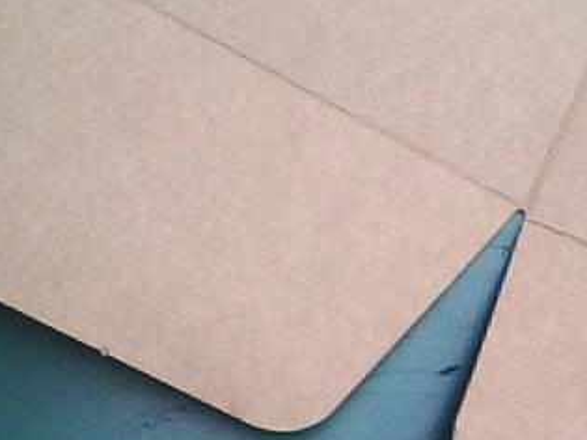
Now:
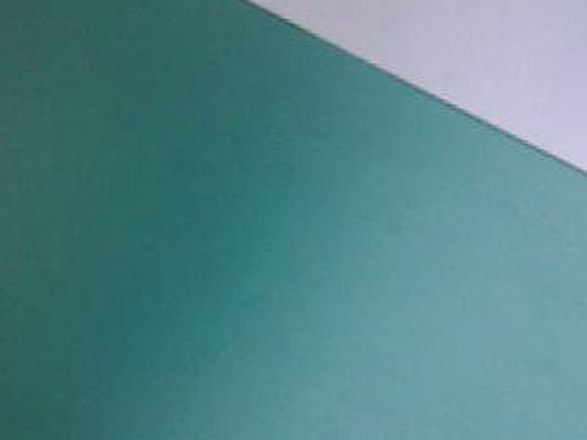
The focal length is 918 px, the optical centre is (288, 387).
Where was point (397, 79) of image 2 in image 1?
out of view
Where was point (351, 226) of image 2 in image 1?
out of view
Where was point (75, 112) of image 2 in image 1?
out of view
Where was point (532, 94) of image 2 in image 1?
out of view
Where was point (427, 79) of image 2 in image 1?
out of view
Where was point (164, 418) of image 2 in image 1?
out of view
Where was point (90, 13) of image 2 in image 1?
out of view
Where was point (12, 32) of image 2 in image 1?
out of view
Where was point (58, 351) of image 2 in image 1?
out of view
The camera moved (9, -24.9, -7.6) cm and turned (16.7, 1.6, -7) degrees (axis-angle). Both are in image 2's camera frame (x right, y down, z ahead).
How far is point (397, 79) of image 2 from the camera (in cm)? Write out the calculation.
Match in image 1: out of view, so can't triangulate
Depth ≈ 60.6 cm
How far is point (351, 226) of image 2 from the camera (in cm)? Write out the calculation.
Match in image 1: out of view, so can't triangulate
Depth ≈ 55.3 cm
